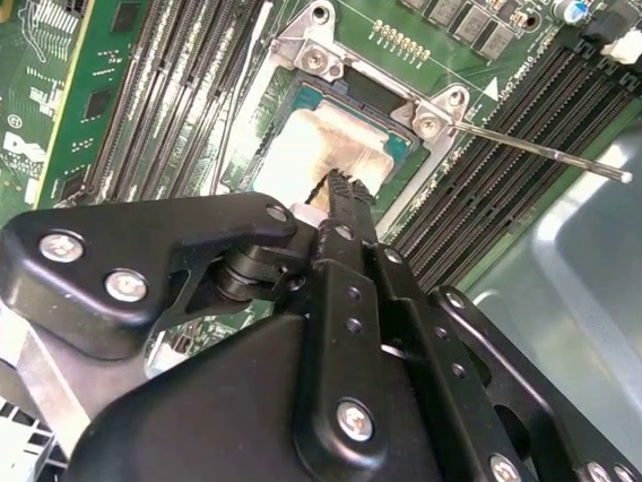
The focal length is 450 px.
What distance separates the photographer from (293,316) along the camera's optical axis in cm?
8.6

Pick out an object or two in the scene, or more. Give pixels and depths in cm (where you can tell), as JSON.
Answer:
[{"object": "cpu", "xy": [317, 152], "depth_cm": 16.2}, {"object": "thin locking lever", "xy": [537, 152]}]

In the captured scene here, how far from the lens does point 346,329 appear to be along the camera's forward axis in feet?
0.262

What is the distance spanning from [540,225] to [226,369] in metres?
0.163

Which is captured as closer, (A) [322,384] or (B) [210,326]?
(A) [322,384]

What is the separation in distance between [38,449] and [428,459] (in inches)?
9.70

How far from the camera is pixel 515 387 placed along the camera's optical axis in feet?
0.332

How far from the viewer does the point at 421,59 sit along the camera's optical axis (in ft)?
0.498

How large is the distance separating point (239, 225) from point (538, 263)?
0.135 metres

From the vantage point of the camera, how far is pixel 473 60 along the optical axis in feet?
0.500

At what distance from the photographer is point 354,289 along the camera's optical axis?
9.4cm

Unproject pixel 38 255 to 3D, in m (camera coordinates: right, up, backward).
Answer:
(-0.041, -0.002, -0.064)

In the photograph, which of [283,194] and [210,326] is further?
[210,326]

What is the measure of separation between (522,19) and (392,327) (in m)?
0.112

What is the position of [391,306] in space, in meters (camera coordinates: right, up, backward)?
(0.017, -0.015, -0.106)

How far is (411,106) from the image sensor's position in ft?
0.523

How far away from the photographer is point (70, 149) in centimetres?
14.3

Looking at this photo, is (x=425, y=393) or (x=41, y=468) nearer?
(x=425, y=393)
